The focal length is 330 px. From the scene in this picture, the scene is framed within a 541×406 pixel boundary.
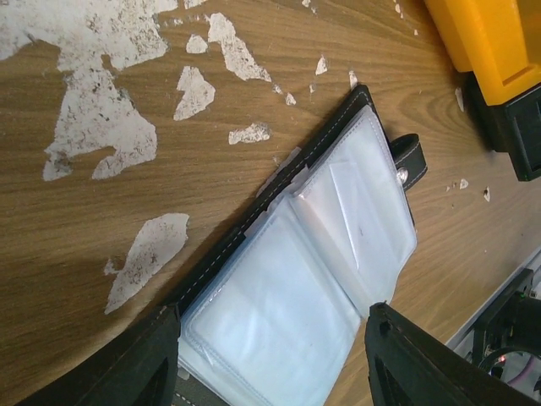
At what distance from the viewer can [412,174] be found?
0.581 ft

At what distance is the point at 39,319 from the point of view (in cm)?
8.7

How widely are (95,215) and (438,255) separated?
0.810 feet

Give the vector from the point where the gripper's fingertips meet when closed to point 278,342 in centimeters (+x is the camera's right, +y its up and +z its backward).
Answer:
(0.3, -2.1, -3.8)

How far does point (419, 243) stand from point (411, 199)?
3.7cm

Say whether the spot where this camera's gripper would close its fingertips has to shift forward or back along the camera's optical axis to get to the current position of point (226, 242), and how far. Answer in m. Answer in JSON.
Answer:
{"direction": "forward", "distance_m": 0.025}

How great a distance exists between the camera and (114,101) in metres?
0.093

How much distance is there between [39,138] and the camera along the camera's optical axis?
0.271 feet

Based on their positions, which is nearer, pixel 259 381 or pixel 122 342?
pixel 122 342

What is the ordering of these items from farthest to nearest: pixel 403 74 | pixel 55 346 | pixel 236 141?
1. pixel 403 74
2. pixel 236 141
3. pixel 55 346

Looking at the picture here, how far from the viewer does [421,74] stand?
20.6cm

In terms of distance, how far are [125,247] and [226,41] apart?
7.7 cm

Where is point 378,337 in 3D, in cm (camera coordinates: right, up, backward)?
(2.9, -3.5, -8.7)

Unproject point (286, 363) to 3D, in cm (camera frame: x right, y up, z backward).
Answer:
(0.7, -6.6, -13.8)

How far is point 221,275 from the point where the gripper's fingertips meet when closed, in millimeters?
26

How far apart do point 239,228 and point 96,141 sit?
0.055 meters

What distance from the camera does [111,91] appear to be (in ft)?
0.303

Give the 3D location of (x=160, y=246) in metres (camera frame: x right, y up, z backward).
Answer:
(-0.035, -0.013, -0.107)

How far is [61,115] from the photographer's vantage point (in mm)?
85

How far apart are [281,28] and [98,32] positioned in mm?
69

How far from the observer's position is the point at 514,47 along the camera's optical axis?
188 mm

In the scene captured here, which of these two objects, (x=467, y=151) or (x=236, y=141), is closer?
(x=236, y=141)

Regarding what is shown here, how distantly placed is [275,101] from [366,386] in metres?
0.182

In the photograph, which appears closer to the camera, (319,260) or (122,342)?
(122,342)

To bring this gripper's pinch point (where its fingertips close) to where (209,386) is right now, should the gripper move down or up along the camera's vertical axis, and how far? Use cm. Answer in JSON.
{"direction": "down", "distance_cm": 2.9}

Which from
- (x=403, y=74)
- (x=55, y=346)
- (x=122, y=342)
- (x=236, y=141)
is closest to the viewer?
(x=122, y=342)

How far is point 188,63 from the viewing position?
0.106 meters
